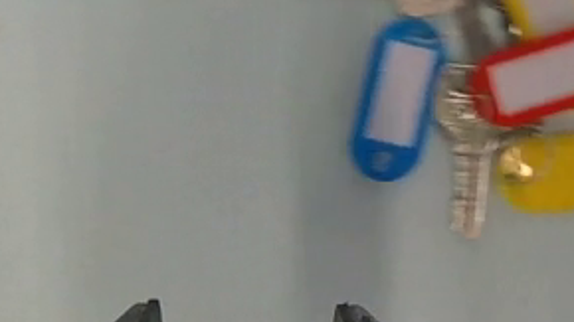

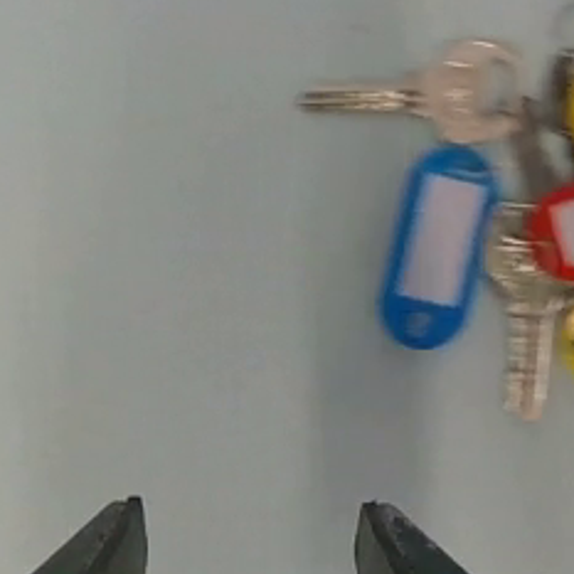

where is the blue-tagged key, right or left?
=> right
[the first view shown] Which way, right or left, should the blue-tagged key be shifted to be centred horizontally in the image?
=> left
